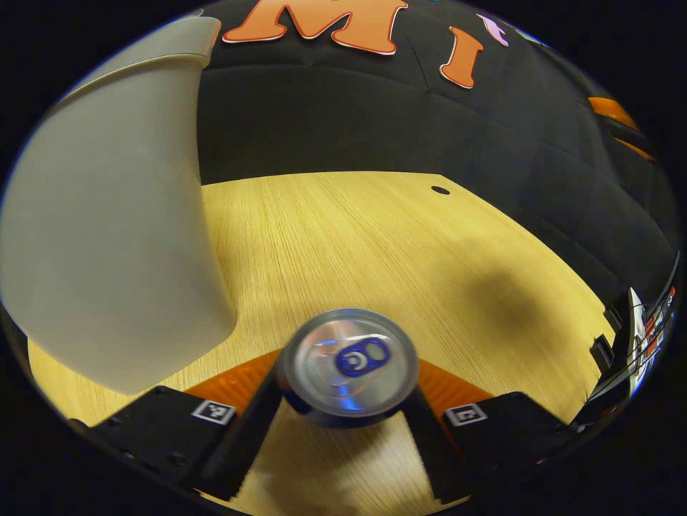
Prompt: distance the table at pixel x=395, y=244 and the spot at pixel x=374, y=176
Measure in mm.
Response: 326 millimetres

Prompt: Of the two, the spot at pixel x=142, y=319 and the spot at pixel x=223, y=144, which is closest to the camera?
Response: The spot at pixel x=142, y=319

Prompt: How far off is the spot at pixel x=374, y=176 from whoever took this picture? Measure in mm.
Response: 589 millimetres

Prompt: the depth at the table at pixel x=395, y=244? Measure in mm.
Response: 356 millimetres

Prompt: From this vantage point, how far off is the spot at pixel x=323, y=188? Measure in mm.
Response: 492 millimetres

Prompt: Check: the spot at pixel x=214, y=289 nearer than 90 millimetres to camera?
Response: No

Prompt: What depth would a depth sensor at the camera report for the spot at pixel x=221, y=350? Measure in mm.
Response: 194 millimetres

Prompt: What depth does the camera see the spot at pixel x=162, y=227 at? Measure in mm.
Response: 104 millimetres

